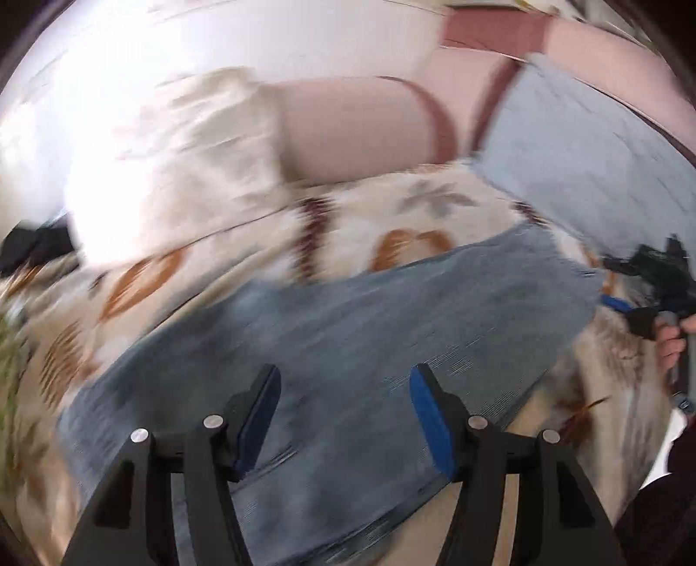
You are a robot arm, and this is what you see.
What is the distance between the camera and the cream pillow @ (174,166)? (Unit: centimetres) 27.4 centimetres.
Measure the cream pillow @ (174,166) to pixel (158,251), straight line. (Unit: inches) Around 4.8 inches.
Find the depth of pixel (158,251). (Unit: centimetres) The depth is 30.8 centimetres.
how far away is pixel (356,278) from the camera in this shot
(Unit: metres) I'd say 0.292 metres.
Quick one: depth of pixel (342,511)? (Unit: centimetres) 13.7 centimetres from the camera.
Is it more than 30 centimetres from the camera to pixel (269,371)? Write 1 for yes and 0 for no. 0
